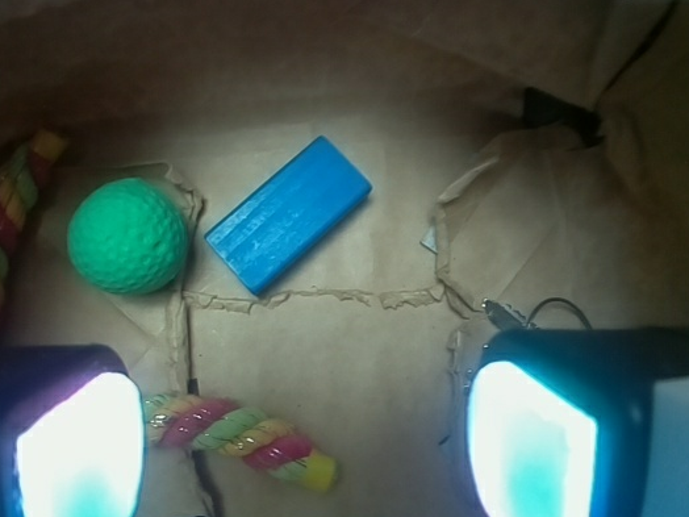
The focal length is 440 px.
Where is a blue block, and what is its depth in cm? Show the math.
Location: (278, 222)
Edges: (230, 266), (348, 162)
Apparent size = √((348 - 230)² + (266 - 162)²) = 157 px
Real size ≈ 6.1 cm
Distance from the camera = focal length × real size / apparent size = 440 × 6.1 / 157 = 17.1 cm
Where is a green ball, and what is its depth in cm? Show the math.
Location: (126, 234)
Edges: (86, 198), (169, 281)
Apparent size = √((169 - 86)² + (281 - 198)²) = 117 px
Real size ≈ 4.0 cm
Distance from the camera = focal length × real size / apparent size = 440 × 4.0 / 117 = 15.0 cm
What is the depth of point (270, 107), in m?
0.186
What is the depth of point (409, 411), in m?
0.166
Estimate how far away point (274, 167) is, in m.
0.185
